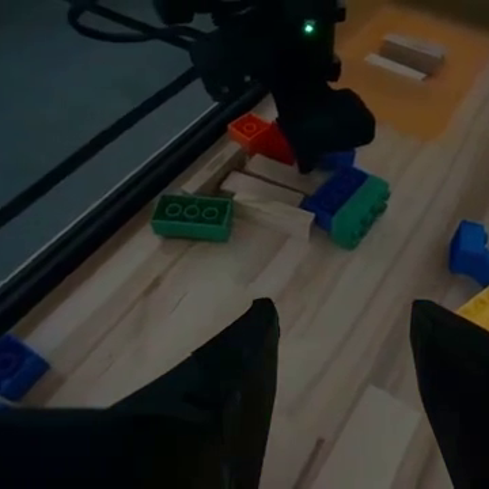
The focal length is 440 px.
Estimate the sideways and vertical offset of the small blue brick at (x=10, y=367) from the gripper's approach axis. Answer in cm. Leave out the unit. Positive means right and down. -21.2, 12.0
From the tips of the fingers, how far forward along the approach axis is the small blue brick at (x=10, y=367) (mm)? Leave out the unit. 150
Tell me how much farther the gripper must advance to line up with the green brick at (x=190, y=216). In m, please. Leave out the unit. 0.272
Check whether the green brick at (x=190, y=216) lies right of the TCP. No
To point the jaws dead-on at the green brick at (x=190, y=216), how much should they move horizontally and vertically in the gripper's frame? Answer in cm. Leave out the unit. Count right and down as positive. -11.5, 4.9
